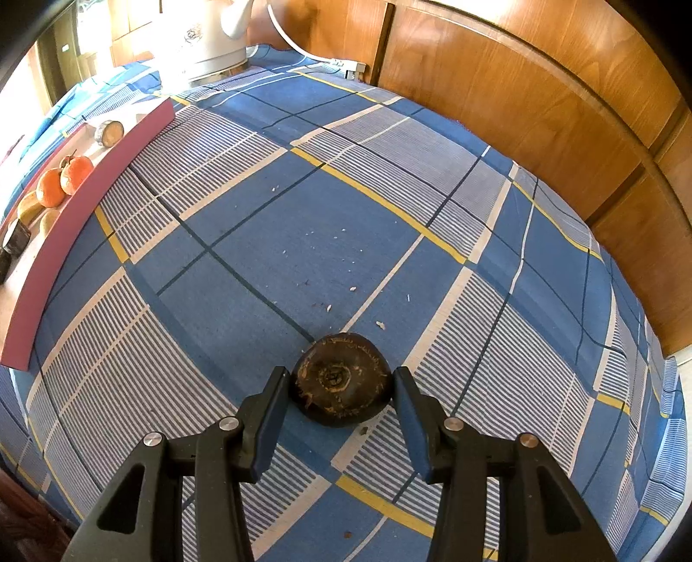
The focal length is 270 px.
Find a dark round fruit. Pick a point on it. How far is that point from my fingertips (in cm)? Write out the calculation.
Where the fingertips would meet: pixel (342, 375), depth ≈ 12.9 cm
Dark round fruit: pixel (342, 381), depth ≈ 11.1 cm
Forward = object depth − fingertip depth = 11.1 − 12.9 = -1.8 cm
Right of the fingertips ≈ 0.0 cm
Down from the fingertips ≈ -0.2 cm
Distance = √(forward² + right² + down²) = √((-1.8)² + 0.0² + (-0.2)²) = 1.8 cm
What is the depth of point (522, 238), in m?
0.195
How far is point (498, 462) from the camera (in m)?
0.061
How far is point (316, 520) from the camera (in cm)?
9.6
